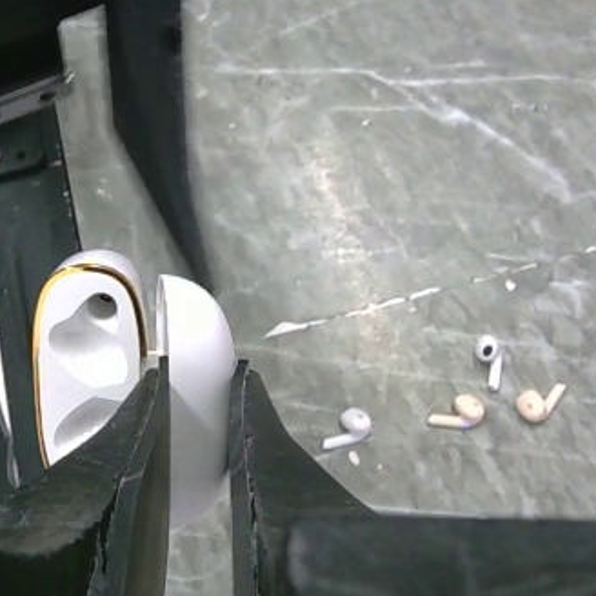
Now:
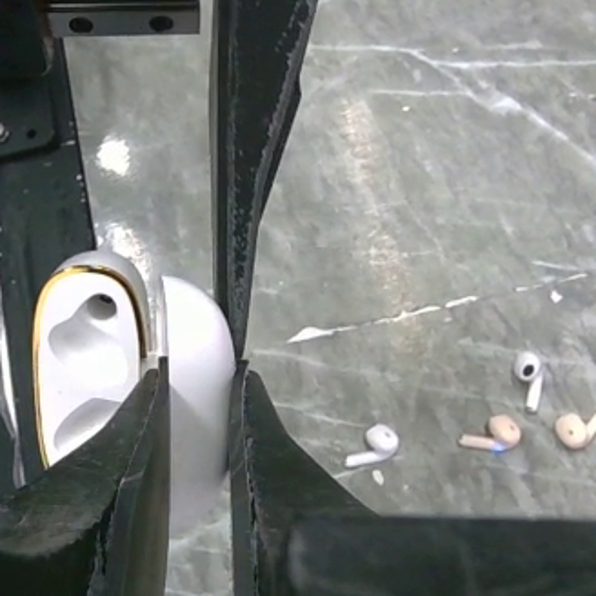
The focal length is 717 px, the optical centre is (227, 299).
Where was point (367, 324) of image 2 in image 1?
[338, 317]
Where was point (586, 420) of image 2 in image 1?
[543, 396]
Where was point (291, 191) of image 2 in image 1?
[263, 200]
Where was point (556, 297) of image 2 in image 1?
[511, 285]
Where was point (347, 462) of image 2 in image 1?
[325, 445]
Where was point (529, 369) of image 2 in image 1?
[488, 349]
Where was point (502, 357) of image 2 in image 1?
[464, 342]
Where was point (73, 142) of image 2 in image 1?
[60, 162]
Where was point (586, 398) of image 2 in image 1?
[542, 376]
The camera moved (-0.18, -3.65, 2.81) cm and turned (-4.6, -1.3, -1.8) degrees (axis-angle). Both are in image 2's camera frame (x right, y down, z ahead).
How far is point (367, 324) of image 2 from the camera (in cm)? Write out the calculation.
In image 1: (338, 317)
Lens distortion: small
With the camera's turn undone = (338, 317) rotated by (4.6, 1.3, 1.8) degrees = (355, 263)
Parallax in y = 263 - 324 = -61 px
Pixels from centre = 263 - 299 = -36 px
Depth = (focal length · move down - pixels from centre · move ahead) / parallax = (717 · (-3.65) - (-36) · 2.81) / (-61) = (-2617.05 - (-101.16)) / (-61) = -2515.89 / (-61) = 41.2 cm
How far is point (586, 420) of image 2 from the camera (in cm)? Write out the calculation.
In image 1: (543, 396)
Lens distortion: small
With the camera's turn undone = (543, 396) rotated by (4.6, 1.3, 1.8) degrees = (558, 349)
Parallax in y = 349 - 420 = -71 px
Pixels from centre = 349 - 299 = 50 px
Depth = (focal length · move down - pixels from centre · move ahead) / parallax = (717 · (-3.65) - 50 · 2.81) / (-71) = (-2617.05 - 140.5) / (-71) = -2757.55 / (-71) = 38.8 cm
